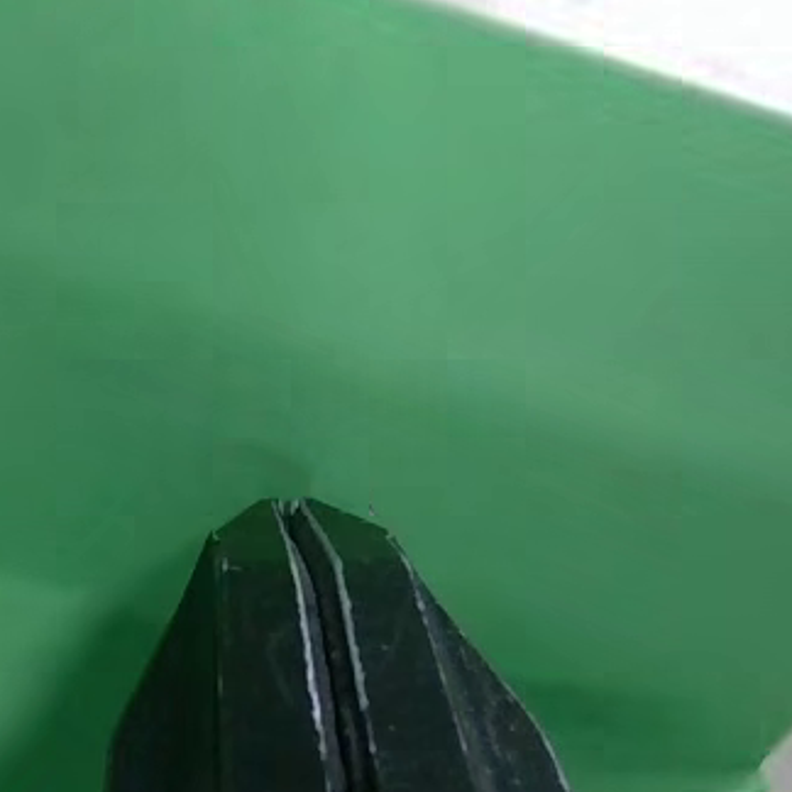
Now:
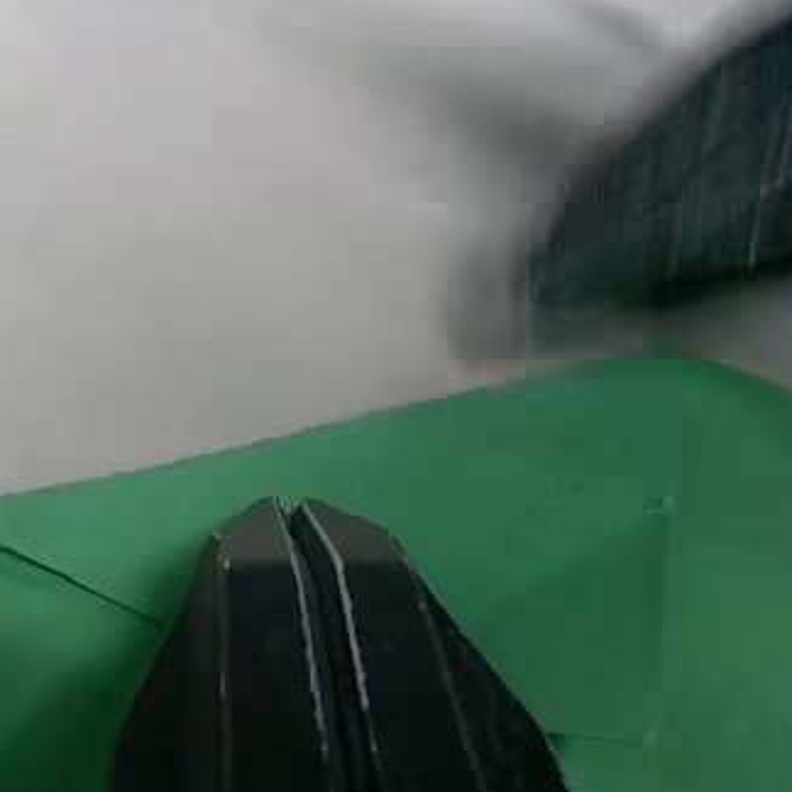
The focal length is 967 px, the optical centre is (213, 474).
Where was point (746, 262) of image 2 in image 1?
moved
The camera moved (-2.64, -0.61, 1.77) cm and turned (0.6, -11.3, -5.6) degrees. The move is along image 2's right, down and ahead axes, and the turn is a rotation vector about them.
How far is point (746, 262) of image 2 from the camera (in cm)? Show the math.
In image 1: it moved, so can't triangulate
Depth by eye ≈ 10.8 cm
